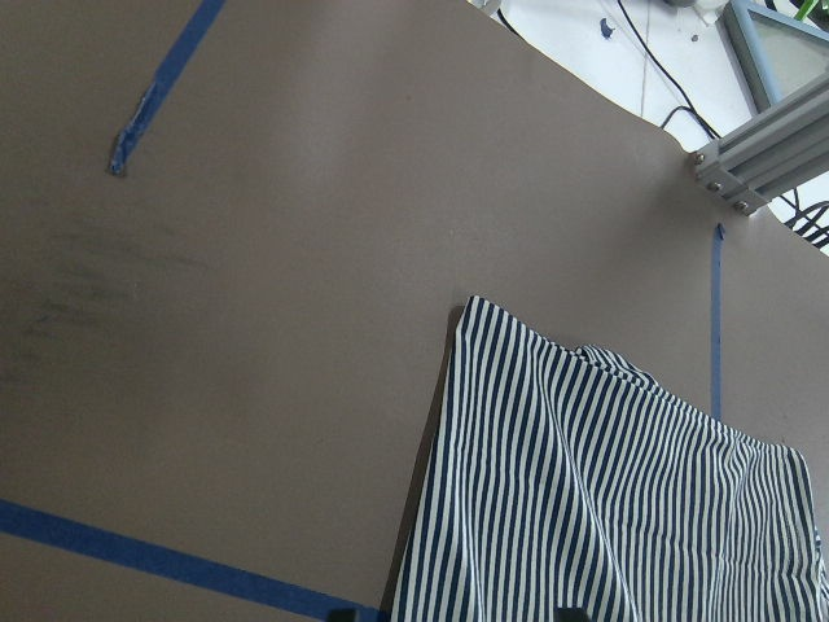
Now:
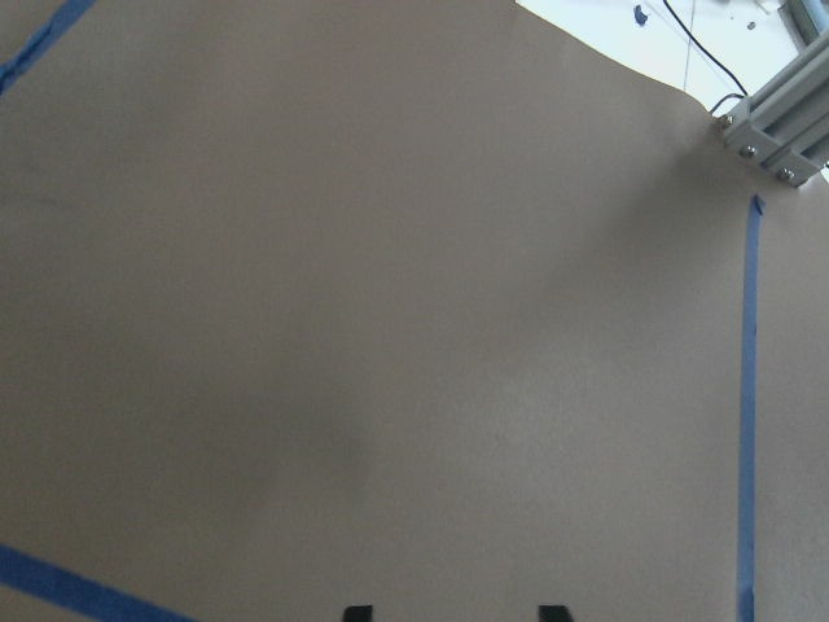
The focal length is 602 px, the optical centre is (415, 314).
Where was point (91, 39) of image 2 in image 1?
[198, 95]
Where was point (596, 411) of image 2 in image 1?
[616, 416]
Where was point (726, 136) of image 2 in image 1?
[697, 172]
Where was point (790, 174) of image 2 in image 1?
[745, 205]
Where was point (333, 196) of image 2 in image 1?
[411, 241]
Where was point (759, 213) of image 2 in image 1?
[721, 238]
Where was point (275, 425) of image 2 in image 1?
[394, 446]
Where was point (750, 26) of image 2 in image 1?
[694, 38]
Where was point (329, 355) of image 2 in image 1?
[425, 384]
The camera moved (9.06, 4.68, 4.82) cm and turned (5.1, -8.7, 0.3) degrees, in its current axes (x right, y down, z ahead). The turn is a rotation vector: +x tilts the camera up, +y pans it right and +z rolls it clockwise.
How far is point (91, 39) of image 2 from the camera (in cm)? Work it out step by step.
Same point in image 1: (198, 95)
Lens distortion: small
Corrected for the turn = (198, 95) rotated by (-5.1, 8.7, -0.3) degrees = (300, 162)
Shift in x = 300 - 91 = 209 px
Pixels from centre = 300 - 415 = -115 px
Depth = (focal length × move right - pixels from centre × move ahead) / shift = (602 × 9.06 - (-115) × 4.82) / 209 = (5454.12 - (-554.3)) / 209 = 6008.42 / 209 = 28.7 cm
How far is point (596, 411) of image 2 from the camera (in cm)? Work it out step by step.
Same point in image 1: (616, 416)
Lens distortion: small
Corrected for the turn = (616, 416) rotated by (-5.1, 8.7, -0.3) degrees = (730, 480)
Shift in x = 730 - 596 = 134 px
Pixels from centre = 730 - 415 = 315 px
Depth = (focal length × move right - pixels from centre × move ahead) / shift = (602 × 9.06 - 315 × 4.82) / 134 = (5454.12 - 1518.3) / 134 = 3935.82 / 134 = 29.4 cm
